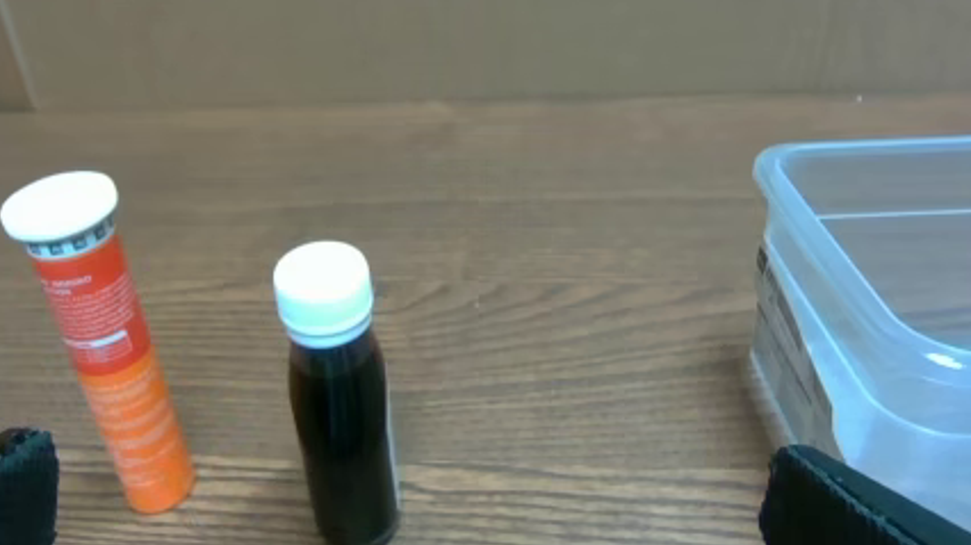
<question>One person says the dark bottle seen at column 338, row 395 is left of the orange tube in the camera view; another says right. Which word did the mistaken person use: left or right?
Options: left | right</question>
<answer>left</answer>
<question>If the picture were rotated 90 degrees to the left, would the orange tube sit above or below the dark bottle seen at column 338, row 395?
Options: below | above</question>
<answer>below</answer>
